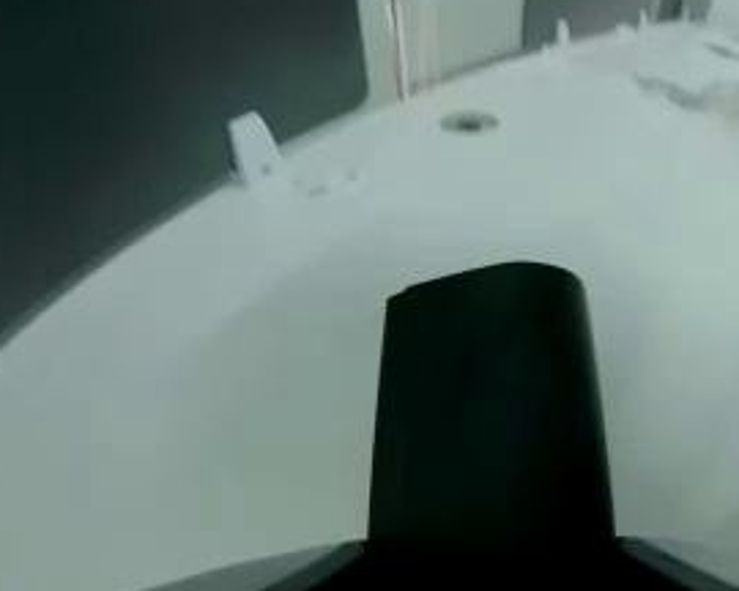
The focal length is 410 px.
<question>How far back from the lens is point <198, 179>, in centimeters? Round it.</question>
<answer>roughly 38cm</answer>
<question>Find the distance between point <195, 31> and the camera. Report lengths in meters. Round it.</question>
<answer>roughly 0.32m</answer>
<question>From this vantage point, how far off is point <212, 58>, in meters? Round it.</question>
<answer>roughly 0.34m</answer>
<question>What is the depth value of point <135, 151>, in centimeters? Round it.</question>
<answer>roughly 33cm</answer>
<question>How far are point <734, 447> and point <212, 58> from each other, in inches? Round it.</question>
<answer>roughly 18in</answer>
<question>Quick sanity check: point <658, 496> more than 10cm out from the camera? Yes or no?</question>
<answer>yes</answer>
